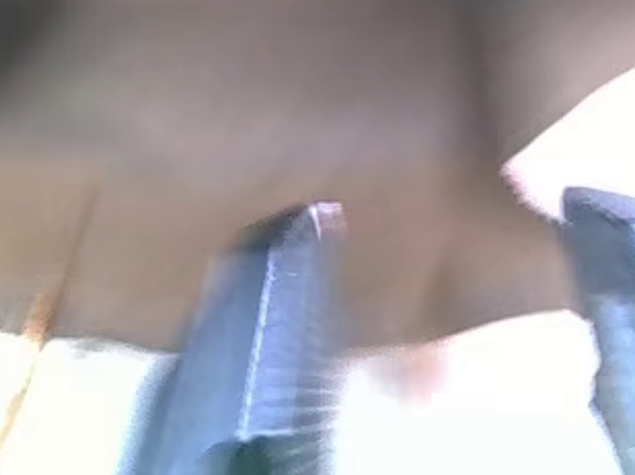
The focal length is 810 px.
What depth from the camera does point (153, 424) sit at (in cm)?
6.9

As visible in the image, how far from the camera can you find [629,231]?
7.8cm

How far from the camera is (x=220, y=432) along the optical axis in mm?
66

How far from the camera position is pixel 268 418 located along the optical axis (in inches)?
2.58

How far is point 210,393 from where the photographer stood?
6.9 centimetres

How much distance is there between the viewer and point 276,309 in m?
0.076

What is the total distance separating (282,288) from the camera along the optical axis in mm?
78
